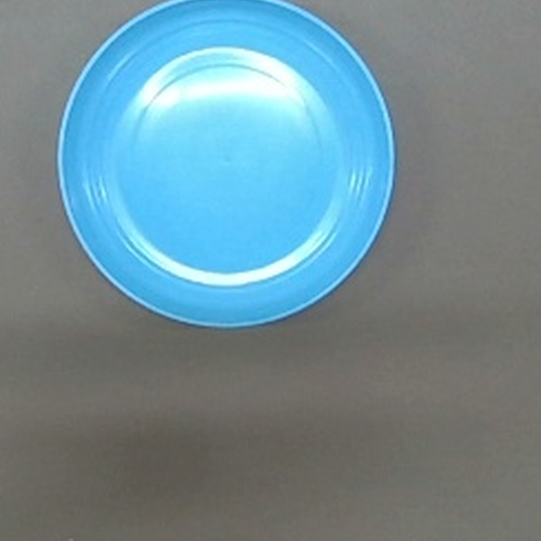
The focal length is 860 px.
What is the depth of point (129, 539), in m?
0.560
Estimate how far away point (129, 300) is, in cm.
54.1
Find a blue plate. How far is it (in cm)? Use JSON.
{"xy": [227, 131], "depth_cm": 52.0}
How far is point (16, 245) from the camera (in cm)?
53.6
